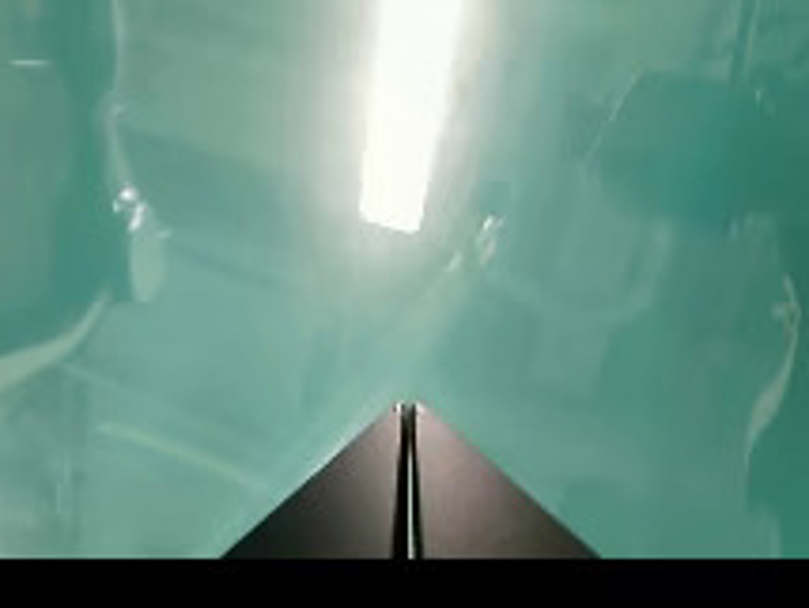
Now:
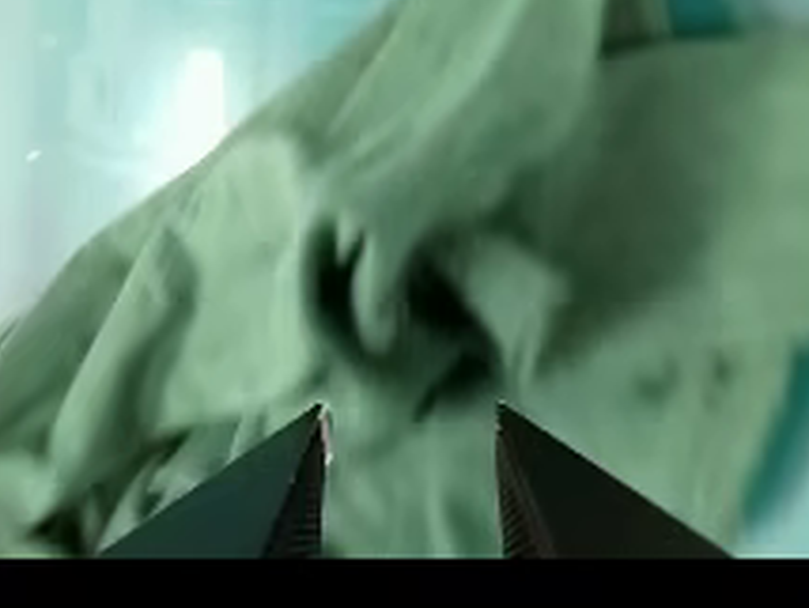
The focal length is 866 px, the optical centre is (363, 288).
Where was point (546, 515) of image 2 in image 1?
on the gripper
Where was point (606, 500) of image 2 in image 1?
on the gripper
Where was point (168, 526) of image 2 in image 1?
on the gripper
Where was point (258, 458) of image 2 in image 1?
on the gripper
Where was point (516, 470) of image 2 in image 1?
on the gripper
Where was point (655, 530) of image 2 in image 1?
on the gripper
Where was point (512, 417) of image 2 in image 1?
on the gripper
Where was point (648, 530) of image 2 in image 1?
on the gripper
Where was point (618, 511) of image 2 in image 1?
on the gripper
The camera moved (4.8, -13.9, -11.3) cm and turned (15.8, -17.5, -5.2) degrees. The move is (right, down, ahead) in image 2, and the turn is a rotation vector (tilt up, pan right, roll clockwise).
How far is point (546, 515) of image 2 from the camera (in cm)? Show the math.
In image 1: it moves with the camera, so can't triangulate
Estimated depth ≈ 14.7 cm
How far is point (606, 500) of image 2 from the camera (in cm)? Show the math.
In image 1: it moves with the camera, so can't triangulate
Estimated depth ≈ 14.4 cm
